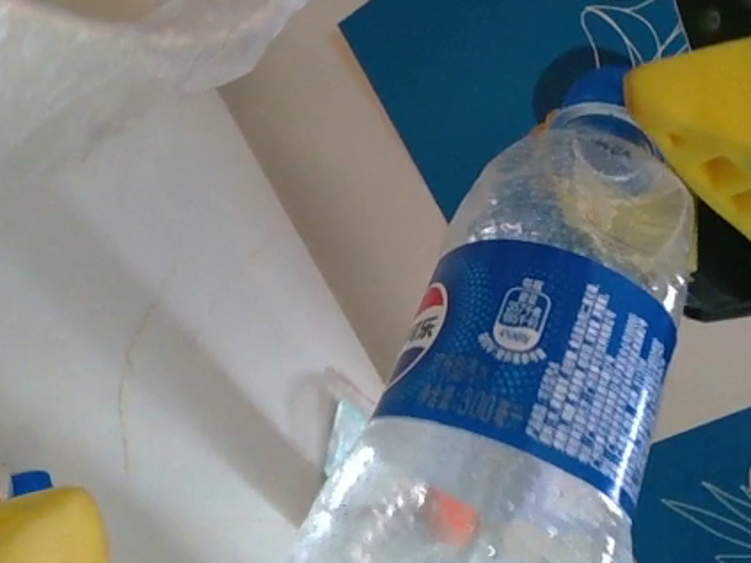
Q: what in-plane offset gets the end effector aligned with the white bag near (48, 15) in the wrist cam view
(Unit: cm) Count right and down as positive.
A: (-7.5, -5.7)
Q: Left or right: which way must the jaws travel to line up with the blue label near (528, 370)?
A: right
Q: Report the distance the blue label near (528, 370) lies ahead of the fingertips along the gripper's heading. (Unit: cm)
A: 3.7
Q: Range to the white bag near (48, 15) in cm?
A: 12.9
